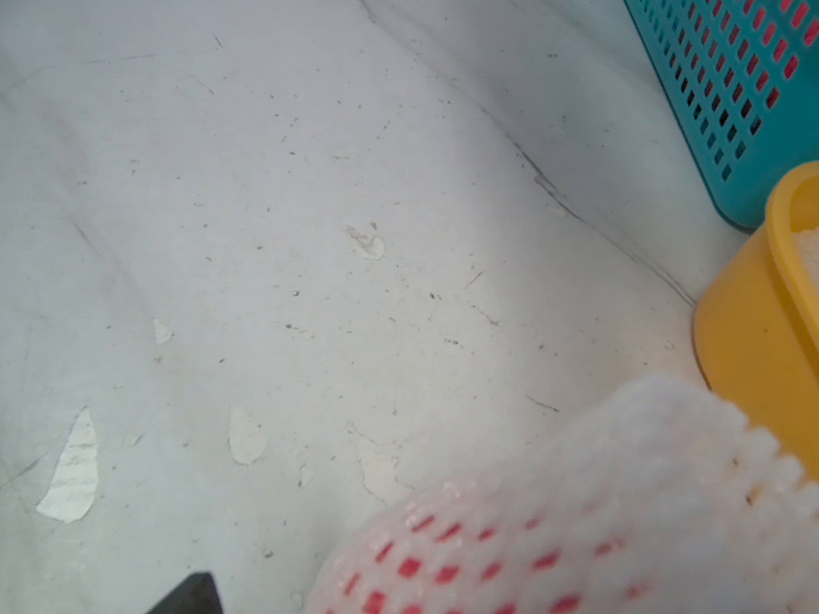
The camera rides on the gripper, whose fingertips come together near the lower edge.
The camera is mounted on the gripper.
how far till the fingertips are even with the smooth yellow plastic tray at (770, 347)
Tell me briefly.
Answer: Close to 0.079 metres.
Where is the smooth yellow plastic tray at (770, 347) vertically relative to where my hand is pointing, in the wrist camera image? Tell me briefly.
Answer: You need 0.006 metres up.
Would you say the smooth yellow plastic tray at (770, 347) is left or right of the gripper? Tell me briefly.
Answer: Looks like right.
